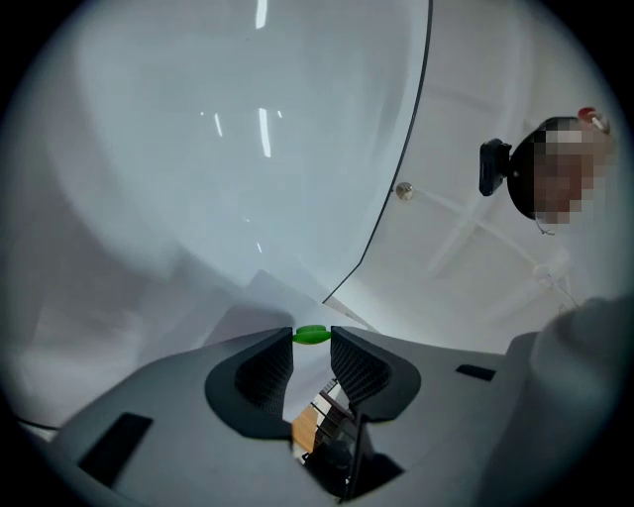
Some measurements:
The spot at (419, 292) and the spot at (371, 258): distance in cm? Round it. Number only.
110
The spot at (446, 339) and the spot at (297, 252): distance in cm? Round it. Number only.
305
The spot at (246, 229) and the spot at (218, 195): distance in cm? Round it. Number only.
4
does the spot at (297, 252) sit closer to the lens than the spot at (218, 195) does
(Y/N)
N.
